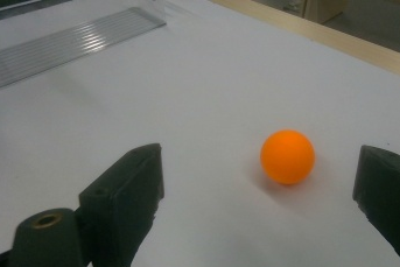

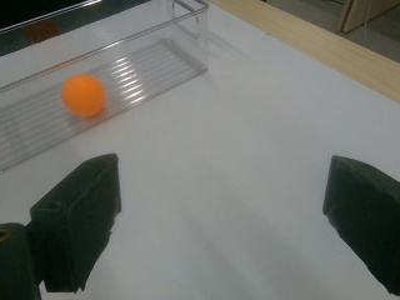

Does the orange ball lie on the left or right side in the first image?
right
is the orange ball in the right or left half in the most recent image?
left
